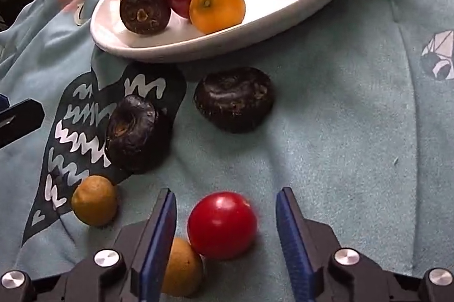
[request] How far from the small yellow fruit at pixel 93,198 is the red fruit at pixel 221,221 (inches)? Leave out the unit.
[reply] 3.1
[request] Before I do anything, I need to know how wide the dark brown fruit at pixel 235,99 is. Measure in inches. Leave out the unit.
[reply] 1.6
